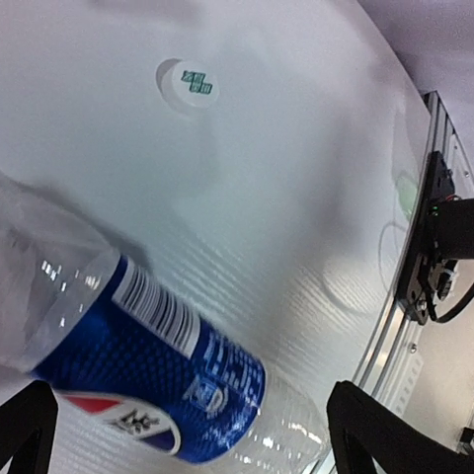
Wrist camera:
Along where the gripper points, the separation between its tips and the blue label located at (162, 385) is 0.005 m.
